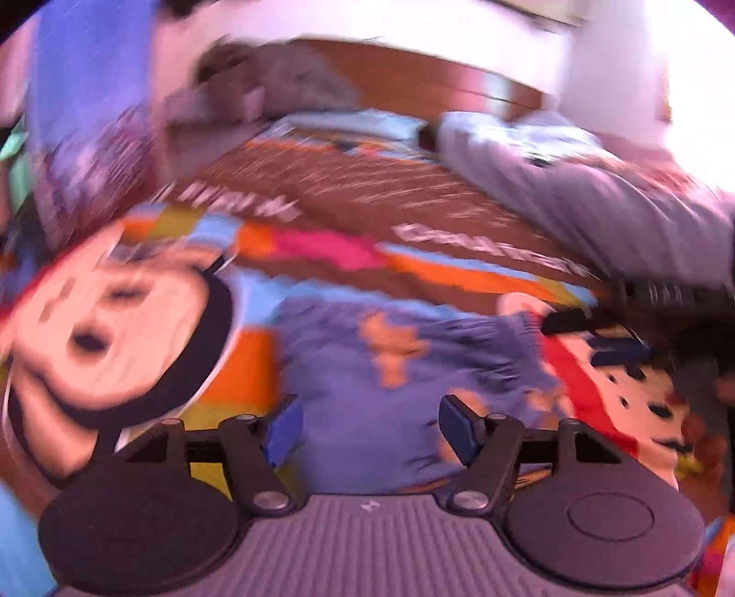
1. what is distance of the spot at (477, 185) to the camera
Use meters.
About 0.94 m.
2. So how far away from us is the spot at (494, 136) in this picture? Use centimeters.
About 106 cm.
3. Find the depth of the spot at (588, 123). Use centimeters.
About 126 cm.
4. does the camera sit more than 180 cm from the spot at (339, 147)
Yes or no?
No.
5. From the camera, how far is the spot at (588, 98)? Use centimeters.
About 123 cm.
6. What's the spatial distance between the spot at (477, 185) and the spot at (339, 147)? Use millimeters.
About 534 mm.
